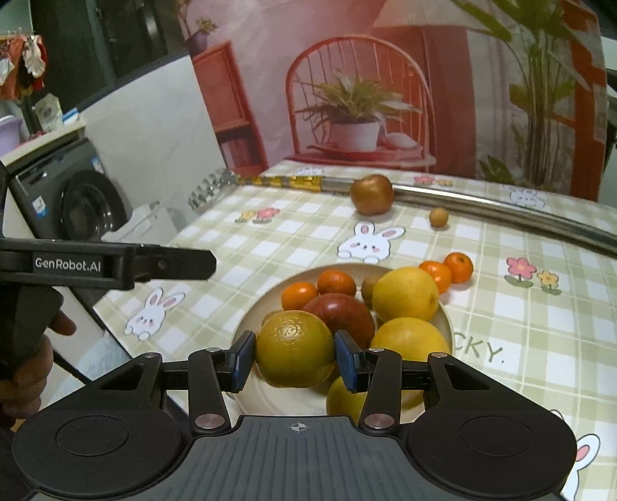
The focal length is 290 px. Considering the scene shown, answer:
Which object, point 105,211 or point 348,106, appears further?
point 105,211

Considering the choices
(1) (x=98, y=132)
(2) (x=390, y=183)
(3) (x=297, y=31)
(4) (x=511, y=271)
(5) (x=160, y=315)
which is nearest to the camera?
(4) (x=511, y=271)

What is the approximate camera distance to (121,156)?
4.265 ft

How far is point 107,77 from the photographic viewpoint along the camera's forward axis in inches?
44.85

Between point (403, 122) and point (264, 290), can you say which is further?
point (403, 122)

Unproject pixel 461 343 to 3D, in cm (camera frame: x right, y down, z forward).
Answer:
(15.6, 7.1, 23.7)

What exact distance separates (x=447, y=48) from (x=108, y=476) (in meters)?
0.82

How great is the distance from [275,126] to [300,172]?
0.29 m

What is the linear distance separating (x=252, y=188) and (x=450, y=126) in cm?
53.6

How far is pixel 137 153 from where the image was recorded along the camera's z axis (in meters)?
1.30

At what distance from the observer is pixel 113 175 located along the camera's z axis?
1.35 metres

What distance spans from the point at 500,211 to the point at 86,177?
1.63m

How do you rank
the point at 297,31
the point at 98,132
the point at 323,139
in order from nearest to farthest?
the point at 297,31, the point at 323,139, the point at 98,132

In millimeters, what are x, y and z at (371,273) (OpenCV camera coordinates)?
(82, 5, 310)

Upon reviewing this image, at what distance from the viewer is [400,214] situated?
433mm

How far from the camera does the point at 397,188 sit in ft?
1.48

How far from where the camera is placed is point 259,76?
75.0 cm

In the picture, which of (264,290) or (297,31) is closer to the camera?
(264,290)

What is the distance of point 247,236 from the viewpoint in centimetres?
48.2

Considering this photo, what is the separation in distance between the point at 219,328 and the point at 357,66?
71.4 cm

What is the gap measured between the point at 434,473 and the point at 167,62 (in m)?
1.65

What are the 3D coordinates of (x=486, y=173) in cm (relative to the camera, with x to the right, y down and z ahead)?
(51.1, -26.0, 62.8)

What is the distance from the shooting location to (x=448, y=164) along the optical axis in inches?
26.66
